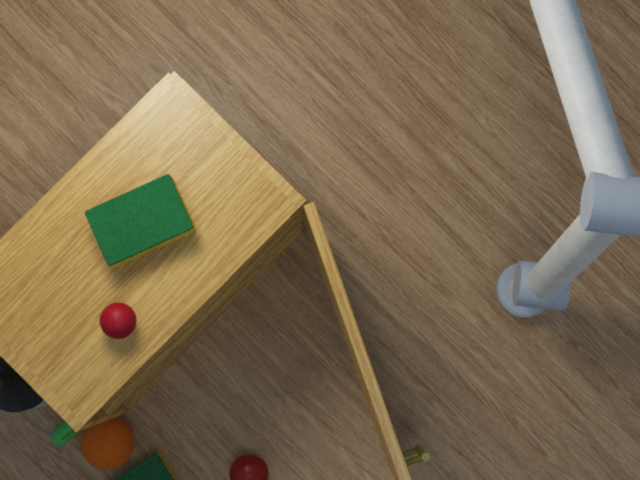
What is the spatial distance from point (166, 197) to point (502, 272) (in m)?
0.564

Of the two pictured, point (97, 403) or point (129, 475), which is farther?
point (129, 475)

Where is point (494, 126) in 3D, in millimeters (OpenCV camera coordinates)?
(260, -169, 1718)

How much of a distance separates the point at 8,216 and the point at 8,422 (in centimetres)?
30.2

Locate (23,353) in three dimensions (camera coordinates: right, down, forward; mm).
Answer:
(-352, 135, 1368)

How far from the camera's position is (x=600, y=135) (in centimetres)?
117.0

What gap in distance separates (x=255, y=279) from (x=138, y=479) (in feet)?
1.083

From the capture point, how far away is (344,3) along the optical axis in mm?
1734

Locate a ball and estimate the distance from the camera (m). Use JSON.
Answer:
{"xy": [118, 320], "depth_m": 1.329}

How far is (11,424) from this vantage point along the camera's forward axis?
5.514ft

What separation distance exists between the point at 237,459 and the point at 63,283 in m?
0.416

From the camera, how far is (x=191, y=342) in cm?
167.7

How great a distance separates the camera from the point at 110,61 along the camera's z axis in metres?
1.726

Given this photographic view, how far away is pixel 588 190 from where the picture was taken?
1170 mm

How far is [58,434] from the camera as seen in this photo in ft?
5.426

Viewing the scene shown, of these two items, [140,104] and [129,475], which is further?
[129,475]

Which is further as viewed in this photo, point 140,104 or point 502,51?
point 502,51

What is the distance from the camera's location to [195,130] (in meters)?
1.391
